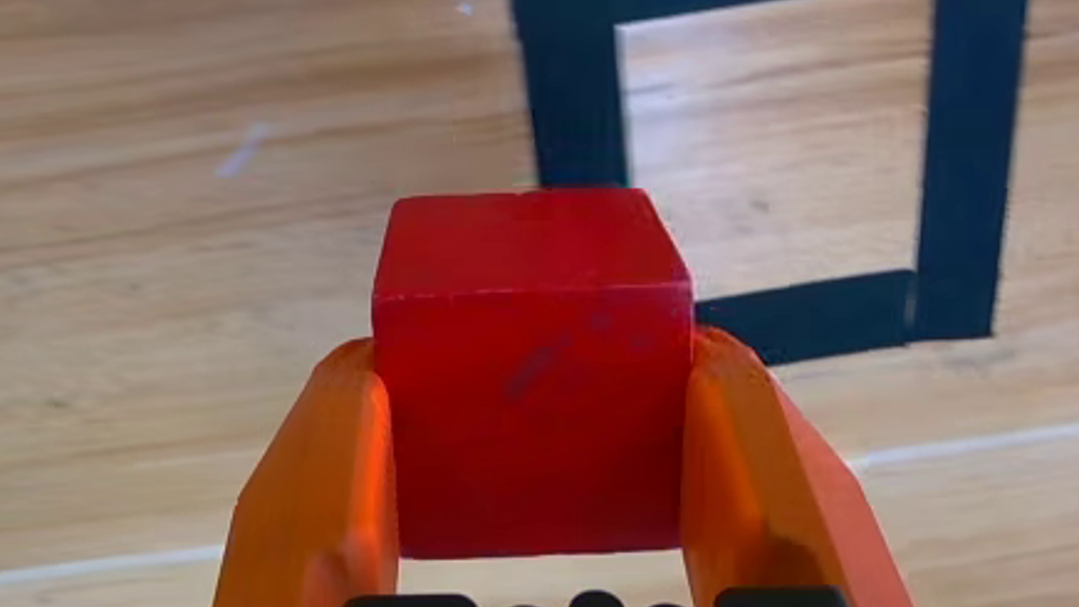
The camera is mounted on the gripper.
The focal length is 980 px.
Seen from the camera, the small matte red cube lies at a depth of 12.2cm.
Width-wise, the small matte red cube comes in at 4.0cm.
